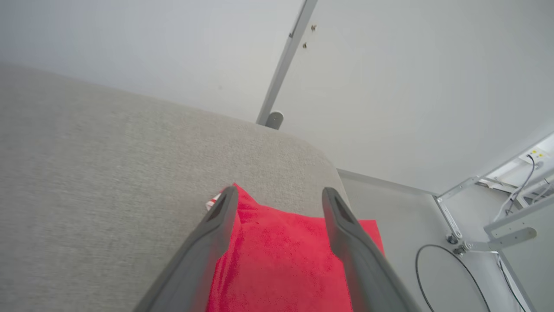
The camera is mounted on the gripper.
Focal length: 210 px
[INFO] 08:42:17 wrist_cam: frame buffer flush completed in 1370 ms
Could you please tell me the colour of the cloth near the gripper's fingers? Bright red
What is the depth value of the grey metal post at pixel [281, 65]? roughly 492 millimetres
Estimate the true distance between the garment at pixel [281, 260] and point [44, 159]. roughly 248 millimetres
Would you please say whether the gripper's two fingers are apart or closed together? The gripper's two fingers are apart.
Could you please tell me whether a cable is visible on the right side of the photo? Yes, a dark cable is visible on the right side.
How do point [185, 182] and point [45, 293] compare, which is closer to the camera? point [45, 293]
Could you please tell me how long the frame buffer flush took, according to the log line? 1370 ms
